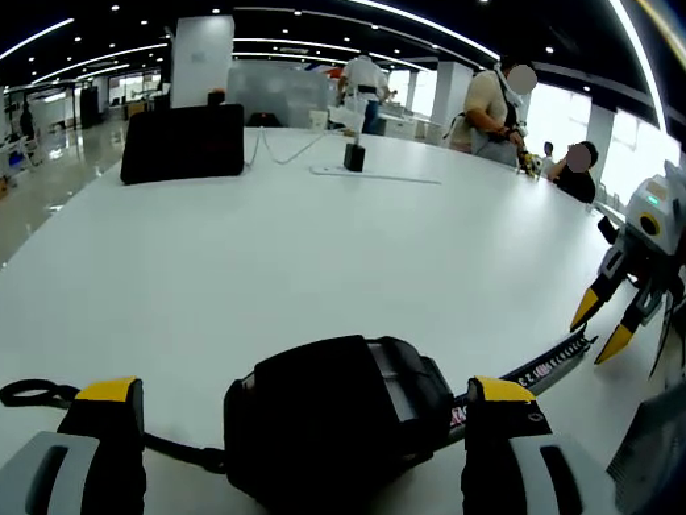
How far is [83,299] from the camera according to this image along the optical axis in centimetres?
16.3

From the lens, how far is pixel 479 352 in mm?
203

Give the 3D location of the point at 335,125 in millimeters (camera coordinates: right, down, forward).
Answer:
(-23, -540, 1055)

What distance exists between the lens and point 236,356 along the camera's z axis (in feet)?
0.551

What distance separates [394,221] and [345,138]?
67.8 centimetres

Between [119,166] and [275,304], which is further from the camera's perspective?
[119,166]

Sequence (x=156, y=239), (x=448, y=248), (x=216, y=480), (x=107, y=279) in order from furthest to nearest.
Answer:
(x=448, y=248) → (x=156, y=239) → (x=107, y=279) → (x=216, y=480)

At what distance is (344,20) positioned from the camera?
3.835m

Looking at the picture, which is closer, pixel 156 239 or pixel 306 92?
pixel 156 239

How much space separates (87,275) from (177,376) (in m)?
0.162

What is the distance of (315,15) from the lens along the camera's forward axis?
11.889ft

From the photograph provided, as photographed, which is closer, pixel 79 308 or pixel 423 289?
pixel 79 308

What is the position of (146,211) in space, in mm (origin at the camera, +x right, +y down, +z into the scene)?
(-265, -63, 307)

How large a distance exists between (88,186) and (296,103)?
970mm

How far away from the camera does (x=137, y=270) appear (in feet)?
0.694

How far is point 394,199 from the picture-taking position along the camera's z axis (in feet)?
1.546

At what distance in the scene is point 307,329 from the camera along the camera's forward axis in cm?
20.0

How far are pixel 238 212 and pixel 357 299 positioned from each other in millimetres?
202

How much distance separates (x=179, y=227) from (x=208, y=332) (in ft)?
0.562

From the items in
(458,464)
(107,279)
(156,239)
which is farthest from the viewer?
(156,239)

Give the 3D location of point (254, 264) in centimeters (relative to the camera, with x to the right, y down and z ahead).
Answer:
(-8.3, 0.6, 25.5)

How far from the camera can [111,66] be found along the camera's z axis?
3.206m

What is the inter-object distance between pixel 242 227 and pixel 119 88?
21.175 ft
